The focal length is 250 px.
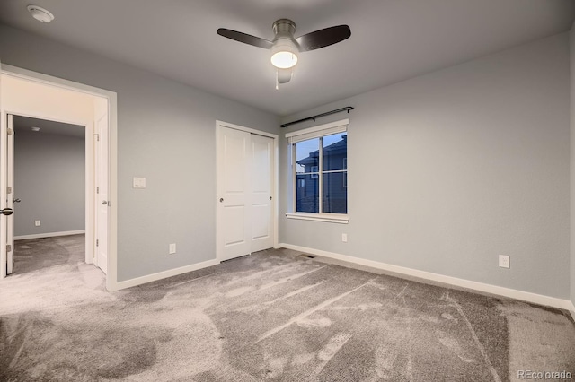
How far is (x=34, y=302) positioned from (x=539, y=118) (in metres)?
5.09

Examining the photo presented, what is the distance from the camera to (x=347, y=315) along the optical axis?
7.02 ft

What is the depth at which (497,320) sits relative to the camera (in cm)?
204

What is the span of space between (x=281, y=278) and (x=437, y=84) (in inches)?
117

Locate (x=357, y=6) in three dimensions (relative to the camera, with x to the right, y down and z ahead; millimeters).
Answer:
(535, -1419, 1930)

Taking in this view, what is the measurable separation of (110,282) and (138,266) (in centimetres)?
30

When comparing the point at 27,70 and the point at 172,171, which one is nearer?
the point at 27,70

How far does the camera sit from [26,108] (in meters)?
3.38

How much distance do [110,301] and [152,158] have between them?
159 cm

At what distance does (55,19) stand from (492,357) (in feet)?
13.4

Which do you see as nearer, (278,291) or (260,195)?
(278,291)

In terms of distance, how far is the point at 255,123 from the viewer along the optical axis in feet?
14.1

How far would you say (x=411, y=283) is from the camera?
2855mm

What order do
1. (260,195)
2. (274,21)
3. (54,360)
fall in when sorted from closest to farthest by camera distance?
(54,360) < (274,21) < (260,195)

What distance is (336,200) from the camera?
416cm

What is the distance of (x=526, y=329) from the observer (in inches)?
75.1

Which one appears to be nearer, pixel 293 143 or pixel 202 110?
pixel 202 110

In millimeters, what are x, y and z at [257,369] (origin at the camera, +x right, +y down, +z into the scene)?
(-178, 1061, 1485)

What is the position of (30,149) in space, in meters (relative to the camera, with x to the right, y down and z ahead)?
(-6.01, -0.98, 5.86)

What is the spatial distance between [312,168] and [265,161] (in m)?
0.85

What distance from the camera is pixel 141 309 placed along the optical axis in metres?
2.25

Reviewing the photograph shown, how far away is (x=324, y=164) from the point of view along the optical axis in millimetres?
4277

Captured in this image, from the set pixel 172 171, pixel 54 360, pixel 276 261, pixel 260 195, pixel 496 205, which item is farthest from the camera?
pixel 260 195
